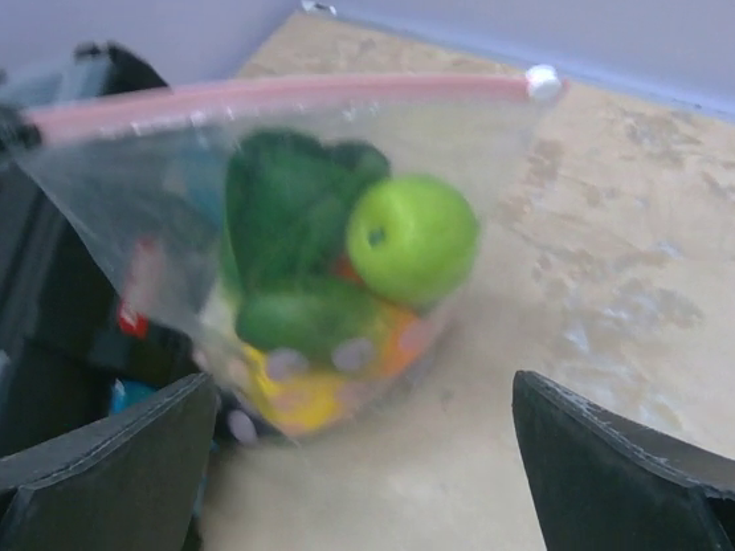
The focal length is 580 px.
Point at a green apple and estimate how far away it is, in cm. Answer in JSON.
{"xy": [413, 227], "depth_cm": 31.3}
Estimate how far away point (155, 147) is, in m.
0.269
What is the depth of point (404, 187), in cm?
31.2
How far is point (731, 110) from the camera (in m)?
0.497
